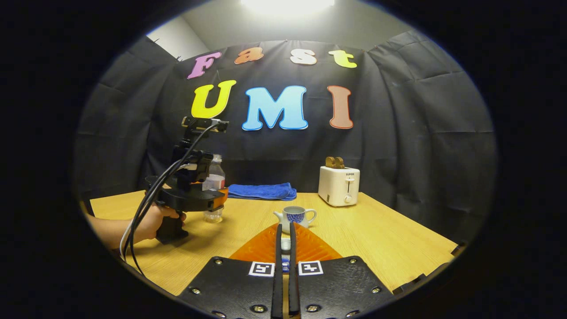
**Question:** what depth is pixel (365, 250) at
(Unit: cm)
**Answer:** The distance from the camera to pixel (365, 250) is 21.0cm.

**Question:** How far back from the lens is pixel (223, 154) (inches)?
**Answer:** The depth of pixel (223, 154) is 28.9in.

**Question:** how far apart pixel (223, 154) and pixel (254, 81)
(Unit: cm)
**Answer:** The straight-line distance between pixel (223, 154) and pixel (254, 81) is 53.3cm.

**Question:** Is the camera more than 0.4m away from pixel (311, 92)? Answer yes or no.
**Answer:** yes

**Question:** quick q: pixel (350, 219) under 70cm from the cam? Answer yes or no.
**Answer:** yes

